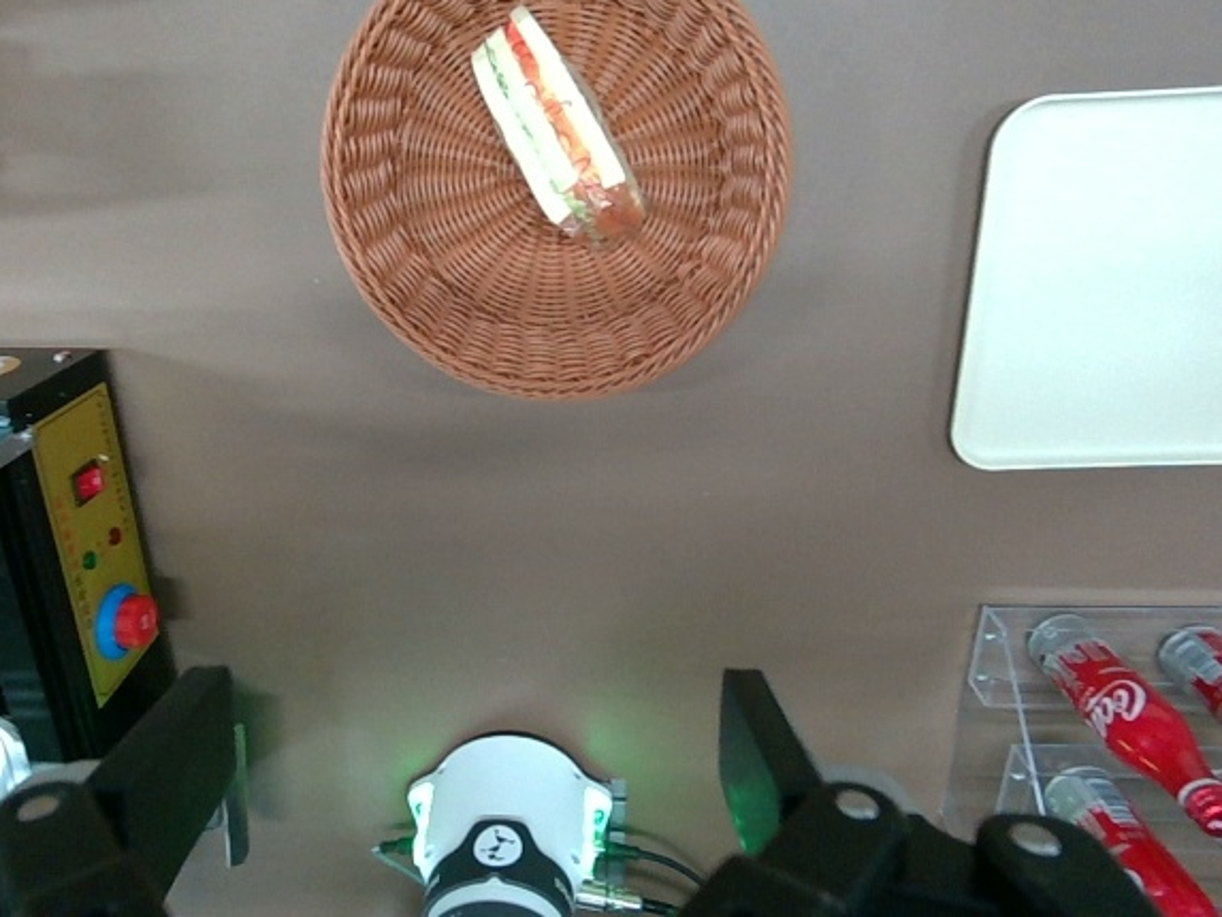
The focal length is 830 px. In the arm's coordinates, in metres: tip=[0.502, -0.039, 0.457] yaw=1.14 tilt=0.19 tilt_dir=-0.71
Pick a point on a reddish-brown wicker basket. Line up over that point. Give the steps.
Reddish-brown wicker basket: at (532, 314)
Spot straight below the gripper: (557, 274)
Error right in the image ~ -0.018 m
Error up in the image ~ -0.029 m
Image right, in the arm's axes = (cos(yaw), sin(yaw)) = (cos(1.14), sin(1.14)) = (0.418, 0.909)
Image up, in the arm's axes = (-sin(yaw), cos(yaw)) = (-0.909, 0.418)
Move = error right * image right + error up * image up = -0.018 * (0.418, 0.909) + (-0.029) * (-0.909, 0.418) = (0.019, -0.028) m
New position = tip + move = (0.502, -0.039) + (0.019, -0.028) = (0.521, -0.067) m
Length of the move = sqrt(0.019**2 + (-0.028)**2) = 0.034 m
Lined up before moving (within 0.02 m)? 0.034 >= 0.02, so no
